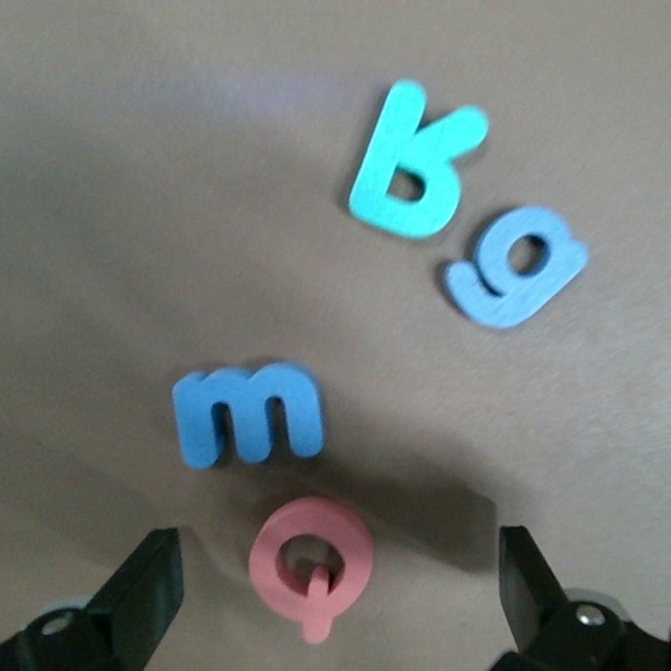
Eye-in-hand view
In order to align with the blue letter at pixel (424, 153), should the arm translate left or right? Reply in plain English.
The answer is right.
In the wrist cam, what up/down offset separates the end effector's pointing axis from the blue letter at pixel (424, 153)? Reply in plain English.
I'd say 10.8 cm up.
